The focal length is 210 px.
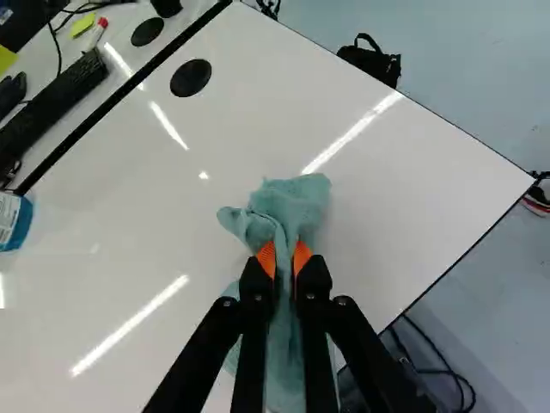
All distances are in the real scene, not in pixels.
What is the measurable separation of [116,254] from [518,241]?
4.415ft

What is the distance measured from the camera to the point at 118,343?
273 mm

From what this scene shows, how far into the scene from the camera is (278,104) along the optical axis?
1.073ft

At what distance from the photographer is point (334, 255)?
0.803 ft

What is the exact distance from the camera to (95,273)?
12.37 inches

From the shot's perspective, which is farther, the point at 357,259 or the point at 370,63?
the point at 370,63

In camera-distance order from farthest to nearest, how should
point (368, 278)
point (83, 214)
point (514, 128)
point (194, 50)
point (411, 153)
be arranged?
1. point (514, 128)
2. point (194, 50)
3. point (83, 214)
4. point (411, 153)
5. point (368, 278)

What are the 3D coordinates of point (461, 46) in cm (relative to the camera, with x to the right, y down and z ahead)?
(102.8, -97.0, 114.3)

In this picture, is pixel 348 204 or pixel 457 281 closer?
pixel 348 204

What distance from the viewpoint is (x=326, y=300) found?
0.425 ft

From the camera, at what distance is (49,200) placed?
38.8cm

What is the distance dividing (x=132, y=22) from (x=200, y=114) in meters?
0.394

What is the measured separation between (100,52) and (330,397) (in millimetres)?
771

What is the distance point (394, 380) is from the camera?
8.4 centimetres

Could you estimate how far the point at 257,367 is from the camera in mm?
90

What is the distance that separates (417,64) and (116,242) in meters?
1.624

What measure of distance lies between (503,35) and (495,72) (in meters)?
0.298

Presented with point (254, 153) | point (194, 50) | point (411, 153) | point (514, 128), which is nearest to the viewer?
point (411, 153)

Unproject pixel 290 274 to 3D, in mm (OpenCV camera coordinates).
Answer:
(6, 43, 147)

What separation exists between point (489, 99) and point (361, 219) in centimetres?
137.9

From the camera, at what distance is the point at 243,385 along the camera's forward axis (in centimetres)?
8.4

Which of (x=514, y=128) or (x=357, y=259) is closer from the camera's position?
(x=357, y=259)

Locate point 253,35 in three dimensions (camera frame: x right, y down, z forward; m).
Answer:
(-0.057, -0.337, 0.384)
